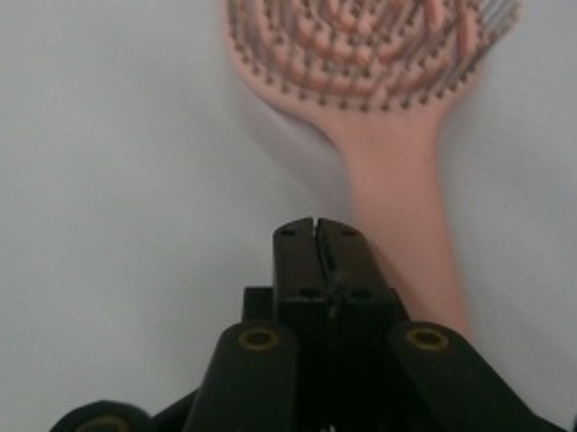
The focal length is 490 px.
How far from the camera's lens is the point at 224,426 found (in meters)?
0.05

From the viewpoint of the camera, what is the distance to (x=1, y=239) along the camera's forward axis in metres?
0.12

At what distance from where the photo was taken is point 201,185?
0.13m

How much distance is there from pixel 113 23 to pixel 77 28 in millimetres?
10

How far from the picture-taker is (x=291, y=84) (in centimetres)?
12.8

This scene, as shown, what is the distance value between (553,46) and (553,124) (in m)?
0.03

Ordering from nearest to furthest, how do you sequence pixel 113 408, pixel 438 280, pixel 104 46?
pixel 113 408 < pixel 438 280 < pixel 104 46

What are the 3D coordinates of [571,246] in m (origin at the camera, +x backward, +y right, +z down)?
(-0.134, 0.075, 0.008)

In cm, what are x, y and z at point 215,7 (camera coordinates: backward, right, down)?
(-14.2, -2.1, -6.0)

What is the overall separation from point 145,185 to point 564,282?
114 millimetres

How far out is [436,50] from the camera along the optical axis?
0.13m

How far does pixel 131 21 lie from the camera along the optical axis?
139 millimetres

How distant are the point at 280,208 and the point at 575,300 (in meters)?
0.08

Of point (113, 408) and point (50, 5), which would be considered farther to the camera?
point (50, 5)

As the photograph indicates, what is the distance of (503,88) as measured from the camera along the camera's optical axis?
5.65 inches

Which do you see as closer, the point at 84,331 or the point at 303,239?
the point at 303,239

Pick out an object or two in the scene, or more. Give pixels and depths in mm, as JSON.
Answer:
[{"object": "brush", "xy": [375, 68], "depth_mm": 122}]

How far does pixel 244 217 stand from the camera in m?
0.13
